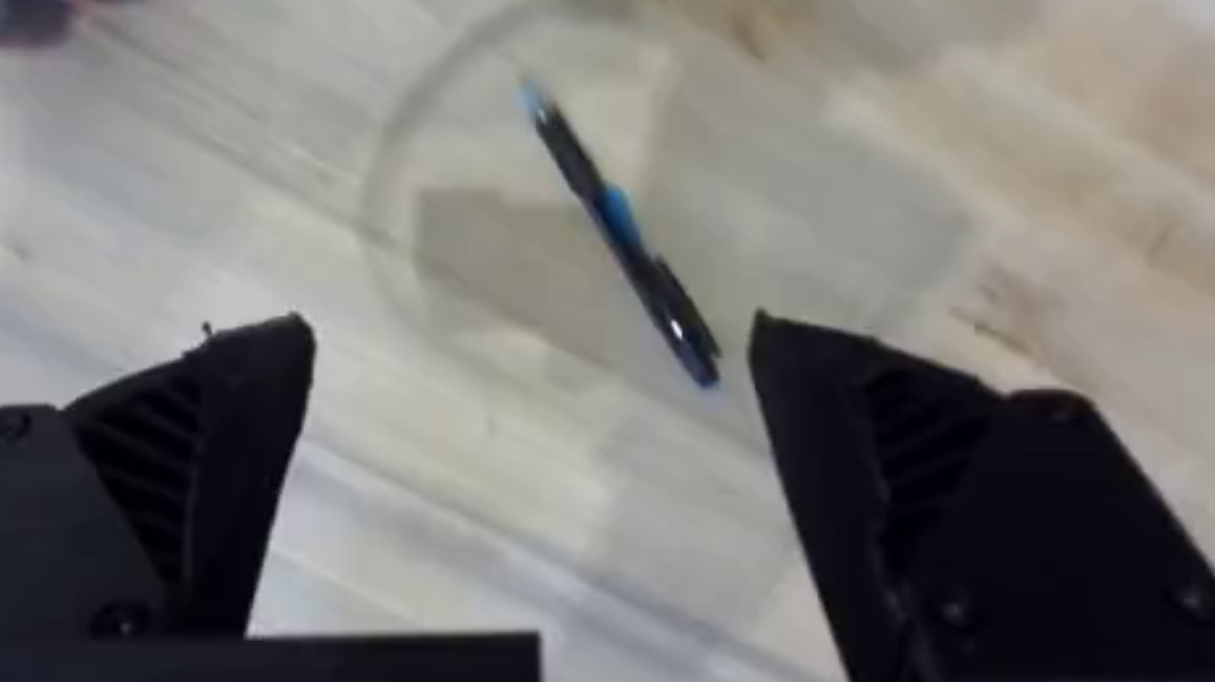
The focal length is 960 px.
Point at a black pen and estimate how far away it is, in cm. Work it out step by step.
Position in the image: (667, 304)
Edges: (530, 83), (715, 380)
Apparent span = sqrt((715 - 530)^2 + (380 - 83)^2) = 350 px
True span ≈ 13.7 cm
Distance from the camera = focal length * true span / apparent span = 960 * 13.7 / 350 = 37.6 cm
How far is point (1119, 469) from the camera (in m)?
0.128
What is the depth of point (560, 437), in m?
0.397
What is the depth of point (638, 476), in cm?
40.0
